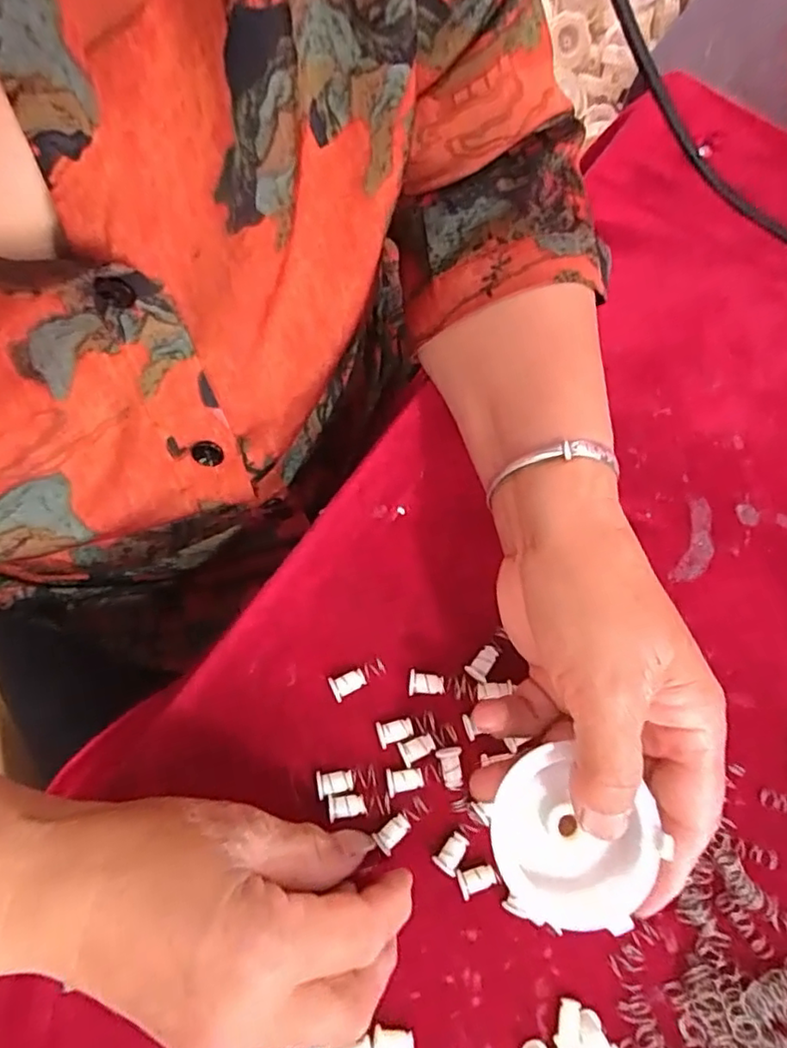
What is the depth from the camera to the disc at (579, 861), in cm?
21.2
